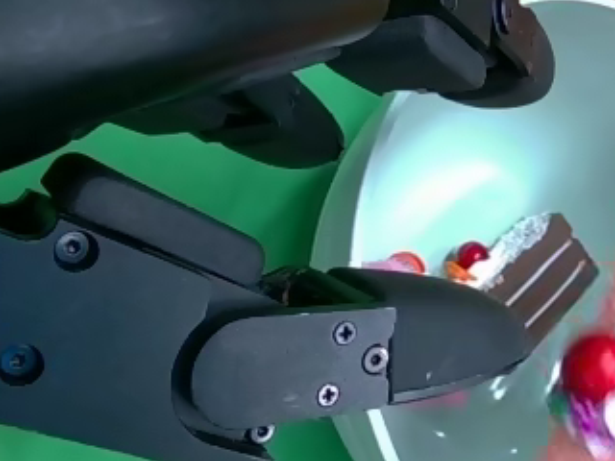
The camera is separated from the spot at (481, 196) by 11.9 inches.
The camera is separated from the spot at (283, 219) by 11.4 inches.
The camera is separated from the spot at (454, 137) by 11.1 inches.
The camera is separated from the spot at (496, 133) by 11.5 inches.
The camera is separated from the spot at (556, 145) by 11.7 inches.
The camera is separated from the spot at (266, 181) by 11.4 inches.
